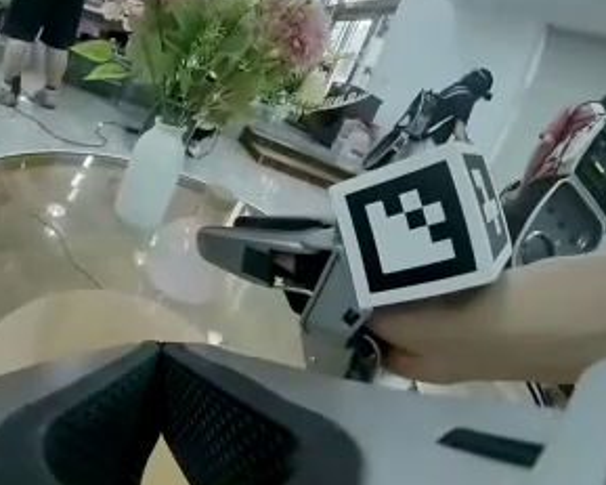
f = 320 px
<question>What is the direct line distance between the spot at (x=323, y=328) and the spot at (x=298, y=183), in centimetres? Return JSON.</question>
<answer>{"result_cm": 274.8}</answer>
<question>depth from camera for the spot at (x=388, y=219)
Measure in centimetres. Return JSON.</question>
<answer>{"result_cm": 16.7}</answer>
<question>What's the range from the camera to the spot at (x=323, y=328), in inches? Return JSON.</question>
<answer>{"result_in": 7.4}</answer>
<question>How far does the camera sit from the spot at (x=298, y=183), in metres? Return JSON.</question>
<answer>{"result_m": 2.879}</answer>
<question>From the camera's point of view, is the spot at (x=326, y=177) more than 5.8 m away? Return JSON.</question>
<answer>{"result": false}</answer>
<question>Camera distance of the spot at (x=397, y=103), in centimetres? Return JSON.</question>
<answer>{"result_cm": 424.2}</answer>
